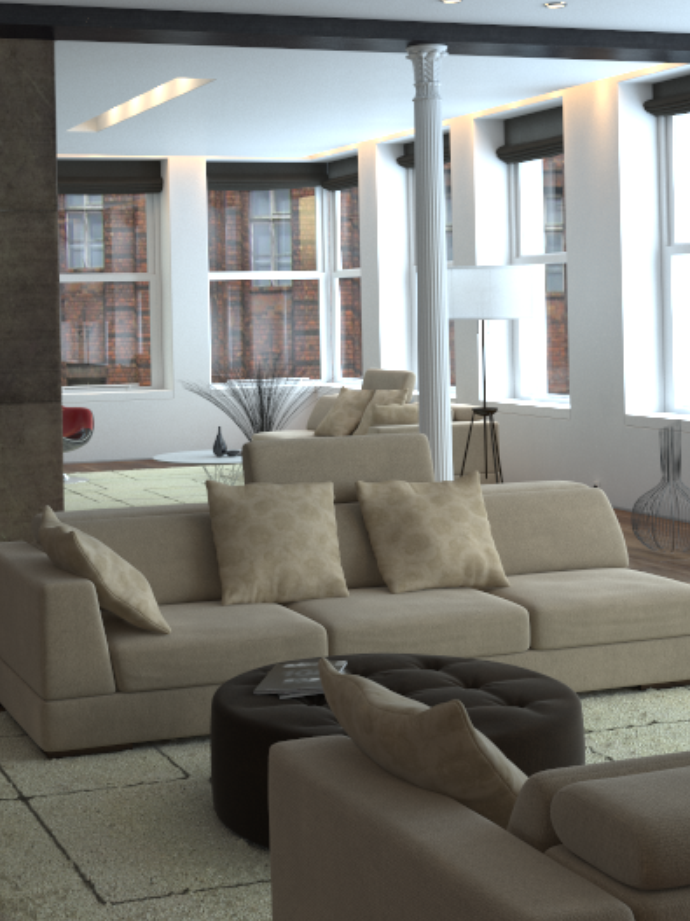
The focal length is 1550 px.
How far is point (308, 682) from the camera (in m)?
4.512
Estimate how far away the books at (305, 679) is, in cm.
453.5
